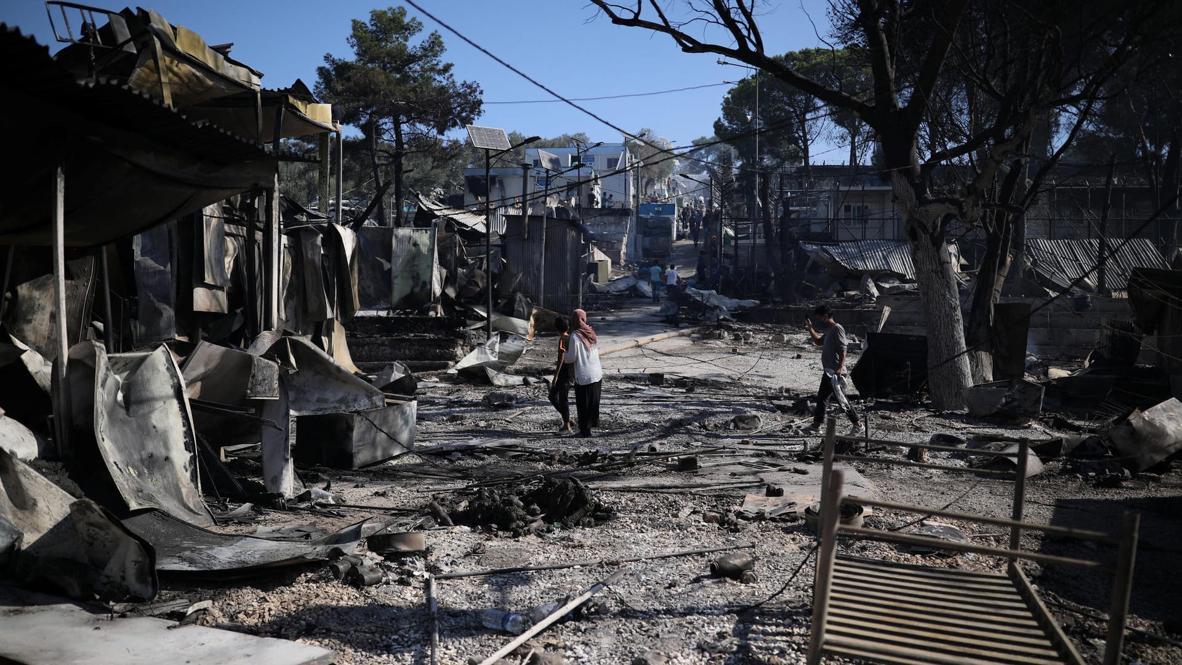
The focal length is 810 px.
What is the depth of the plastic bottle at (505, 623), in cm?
415.6
